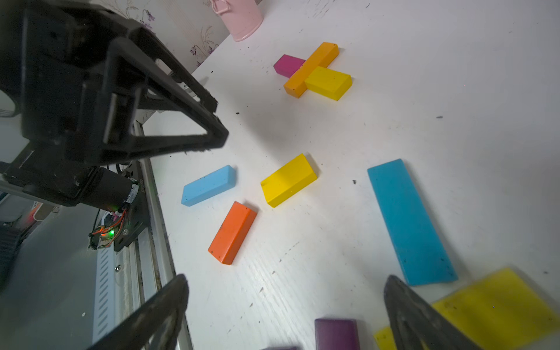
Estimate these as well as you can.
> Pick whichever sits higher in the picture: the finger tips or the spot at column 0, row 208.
the spot at column 0, row 208
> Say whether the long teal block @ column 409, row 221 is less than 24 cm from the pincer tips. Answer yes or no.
yes
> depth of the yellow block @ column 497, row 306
11.0 cm
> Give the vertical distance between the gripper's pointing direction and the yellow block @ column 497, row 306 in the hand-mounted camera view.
2.4 cm down
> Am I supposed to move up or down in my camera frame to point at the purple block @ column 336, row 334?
down
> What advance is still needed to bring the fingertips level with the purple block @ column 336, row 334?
1.4 cm
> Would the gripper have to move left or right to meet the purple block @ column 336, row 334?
right
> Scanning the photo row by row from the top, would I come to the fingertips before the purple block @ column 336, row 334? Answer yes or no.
yes
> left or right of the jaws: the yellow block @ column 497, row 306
right
